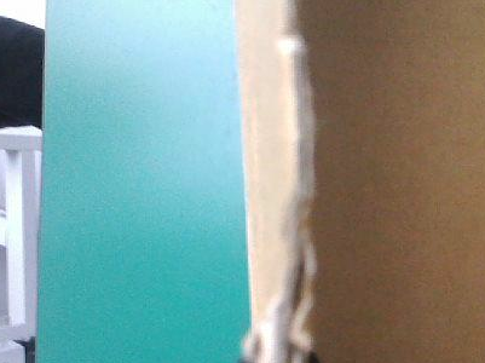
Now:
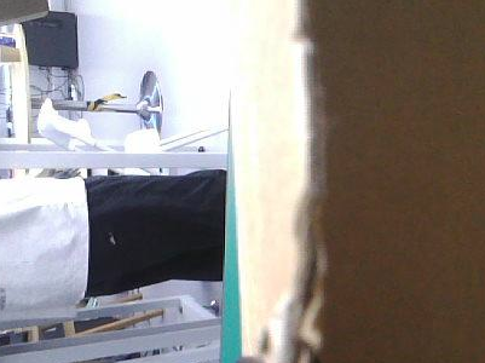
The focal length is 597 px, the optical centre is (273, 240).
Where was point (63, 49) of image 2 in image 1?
out of view
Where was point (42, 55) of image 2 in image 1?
out of view
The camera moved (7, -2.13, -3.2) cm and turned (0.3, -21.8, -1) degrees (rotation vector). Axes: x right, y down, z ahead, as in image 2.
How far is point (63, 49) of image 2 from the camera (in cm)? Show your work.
Match in image 1: out of view, so can't triangulate
Estimated depth ≈ 452.5 cm
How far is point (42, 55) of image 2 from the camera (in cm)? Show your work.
Match in image 1: out of view, so can't triangulate
Estimated depth ≈ 444.7 cm
